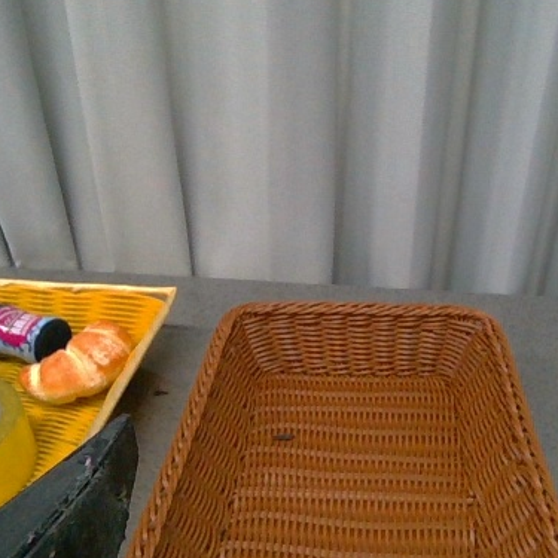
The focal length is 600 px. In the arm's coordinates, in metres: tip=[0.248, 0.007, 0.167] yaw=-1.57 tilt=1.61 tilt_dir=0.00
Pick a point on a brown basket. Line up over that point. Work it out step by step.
Brown basket: at (350, 528)
Spot straight below the gripper: below the picture
Gap right in the picture ≈ 0.007 m
Gap up in the picture ≈ 0.200 m
Picture right, in the arm's axes = (cos(yaw), sin(yaw)) = (cos(-1.57), sin(-1.57)) = (0.001, -1.000)
Picture up, in the arm's axes = (-sin(yaw), cos(yaw)) = (1.000, 0.001)
Move = gap right × picture right + gap up × picture up = 0.007 × (0.001, -1.000) + 0.200 × (1.000, 0.001) = (0.200, -0.007) m
Target = tip + move = (0.248, 0.007) + (0.200, -0.007) = (0.448, 0.000) m
Distance to move = √(0.200² + (-0.007)²) = 0.200 m
Lined up before moving (within 0.02 m)? 0.200 ≥ 0.02, so no
